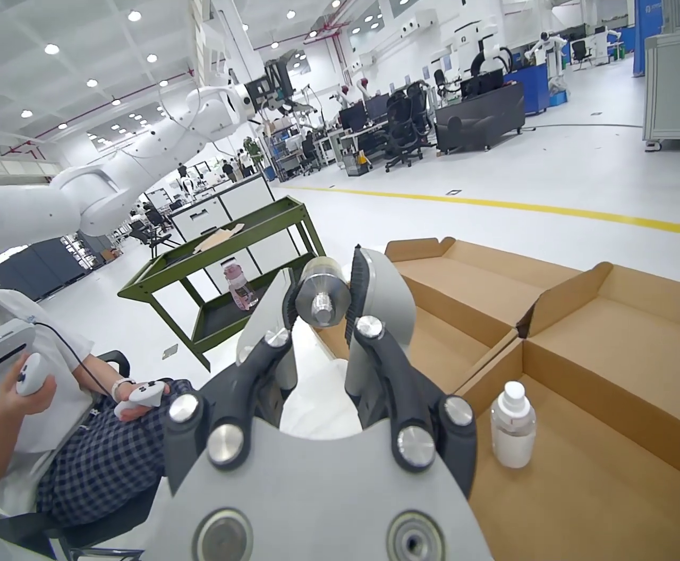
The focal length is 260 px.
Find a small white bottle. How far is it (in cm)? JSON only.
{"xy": [512, 432], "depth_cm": 22.0}
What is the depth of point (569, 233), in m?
1.39
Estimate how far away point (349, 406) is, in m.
0.41
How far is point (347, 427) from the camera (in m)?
0.38
